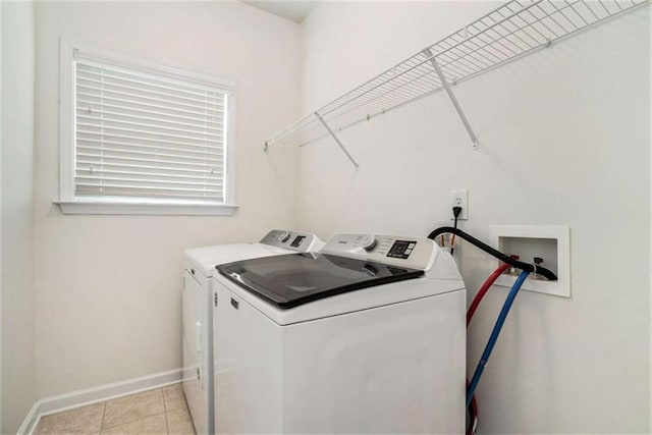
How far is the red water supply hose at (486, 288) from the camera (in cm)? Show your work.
Endpoints: (508, 264), (466, 323)
Real size ≈ 26.8 cm
Apparent size = √((508 − 466)² + (323 − 264)²) = 72 px
Focal length ≈ 300 px
Distance from the camera = focal length × real size ÷ apparent size = 300 × 26.8 ÷ 72 = 111.7 cm
